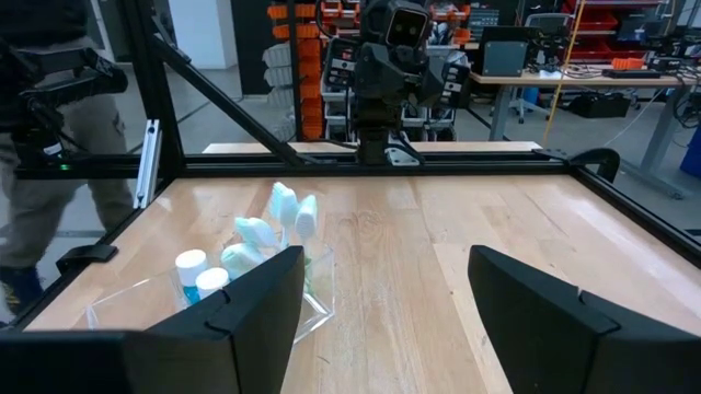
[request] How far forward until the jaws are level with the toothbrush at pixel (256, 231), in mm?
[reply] 92 mm.
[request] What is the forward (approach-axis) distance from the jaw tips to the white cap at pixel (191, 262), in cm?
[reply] The white cap at pixel (191, 262) is 13.5 cm ahead.
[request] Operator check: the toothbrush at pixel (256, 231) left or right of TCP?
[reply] Easy: left.
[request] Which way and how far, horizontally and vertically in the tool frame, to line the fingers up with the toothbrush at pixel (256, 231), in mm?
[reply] To center the toothbrush at pixel (256, 231) on the tool axis, the gripper moves 67 mm to the left and 35 mm down.
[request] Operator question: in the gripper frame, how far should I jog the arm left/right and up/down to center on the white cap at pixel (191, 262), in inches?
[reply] The alignment correction needed for the white cap at pixel (191, 262) in the gripper's frame is 5.2 in to the left and 3.2 in down.
